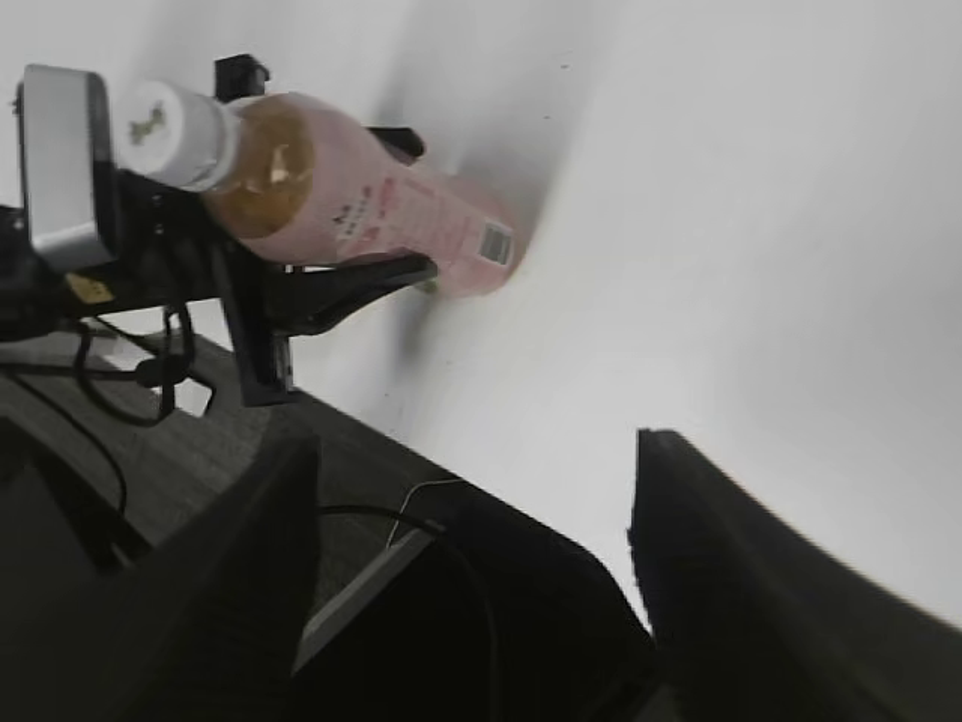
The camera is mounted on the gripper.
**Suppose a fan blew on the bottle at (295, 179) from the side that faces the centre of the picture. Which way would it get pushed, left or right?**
Left.

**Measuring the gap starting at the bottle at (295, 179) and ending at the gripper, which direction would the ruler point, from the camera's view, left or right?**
Right.

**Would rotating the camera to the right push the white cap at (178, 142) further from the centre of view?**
Yes.

